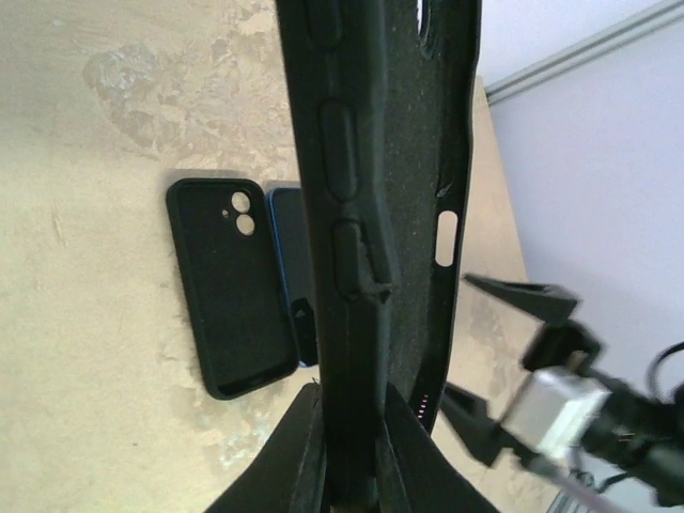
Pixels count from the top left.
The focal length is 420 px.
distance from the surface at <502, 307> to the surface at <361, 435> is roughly 60.0 cm
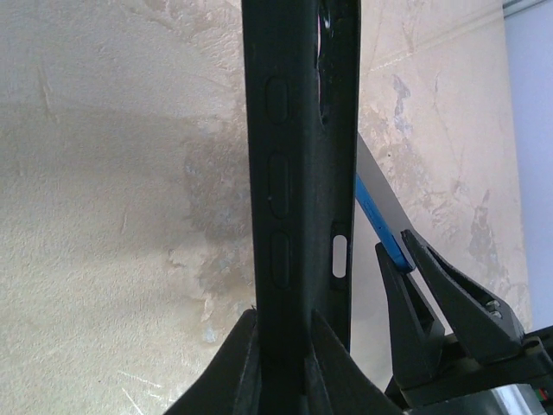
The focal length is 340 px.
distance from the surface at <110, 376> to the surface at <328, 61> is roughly 16.5 cm
